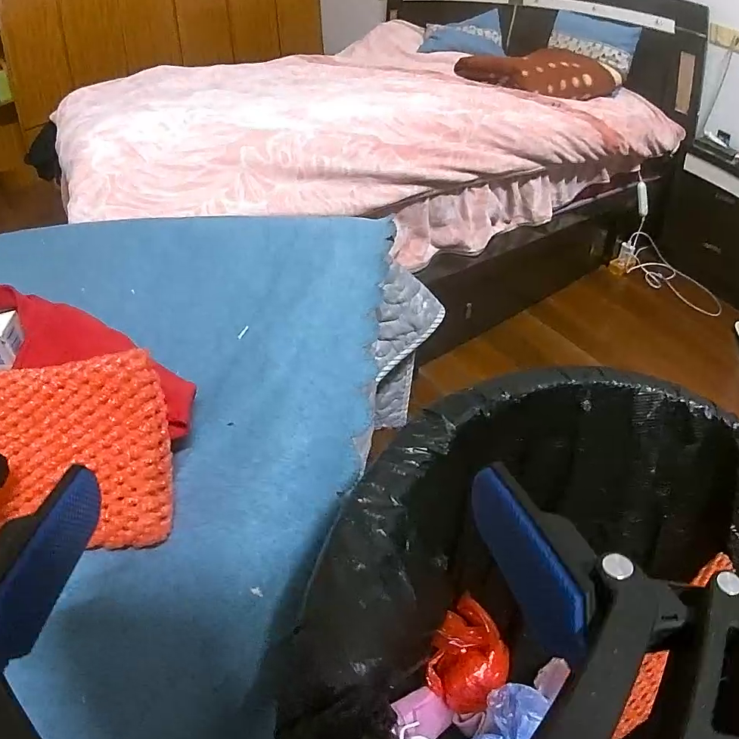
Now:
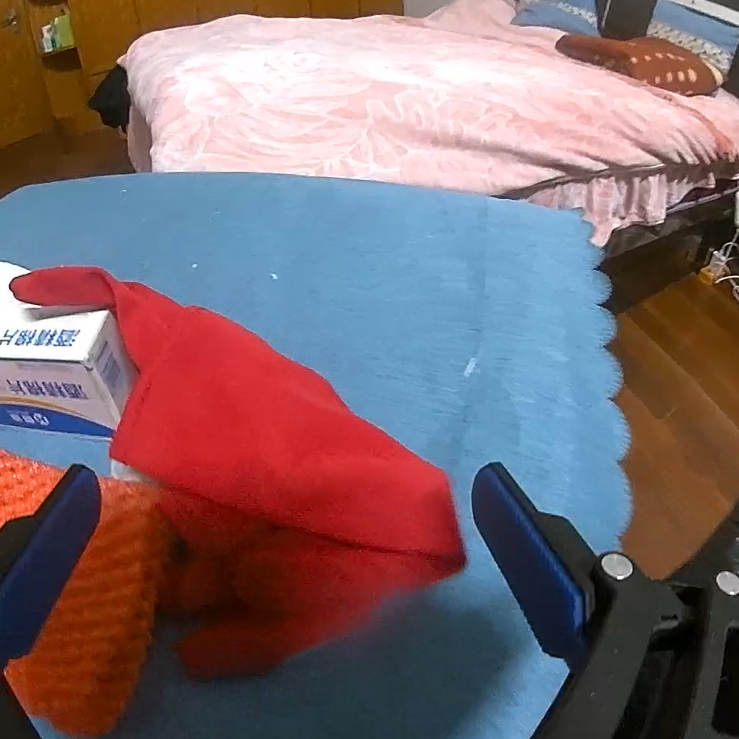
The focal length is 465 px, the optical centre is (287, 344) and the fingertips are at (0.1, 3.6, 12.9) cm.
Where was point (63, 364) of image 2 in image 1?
out of view
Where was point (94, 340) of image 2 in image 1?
[6, 326]
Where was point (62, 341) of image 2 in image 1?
out of view
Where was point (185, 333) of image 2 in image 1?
[52, 317]
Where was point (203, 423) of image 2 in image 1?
[55, 361]
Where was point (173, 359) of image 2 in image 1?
[44, 332]
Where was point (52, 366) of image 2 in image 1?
out of view
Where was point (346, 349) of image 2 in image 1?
[171, 332]
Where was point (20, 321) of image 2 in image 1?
out of view
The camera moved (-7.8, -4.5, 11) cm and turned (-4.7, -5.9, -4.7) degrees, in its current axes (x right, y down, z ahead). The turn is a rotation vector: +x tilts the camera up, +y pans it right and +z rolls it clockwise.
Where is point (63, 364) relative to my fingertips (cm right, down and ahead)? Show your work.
Match in image 1: out of view, so can't triangulate
Depth ≈ 15.8 cm
Right of the camera ≈ -8.3 cm
Down from the camera ≈ 0.7 cm
From the fingertips = (right, down, depth) − fingertips = (-8.3, 0.7, 15.8) − (0.1, 3.6, 12.9) = (-8.4, -2.9, 2.9) cm
Is that point where the fingertips would close? no
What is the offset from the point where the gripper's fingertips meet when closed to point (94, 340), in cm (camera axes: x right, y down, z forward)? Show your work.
Match in image 1: (6, 326)
Lens distortion: too large to triangulate
Depth ≈ 16.0 cm
Right of the camera ≈ -7.1 cm
Down from the camera ≈ -0.1 cm
From the fingertips = (right, down, depth) − fingertips = (-7.1, -0.1, 16.0) − (0.1, 3.6, 12.9) = (-7.2, -3.7, 3.1) cm
Is that point where the fingertips would close? no
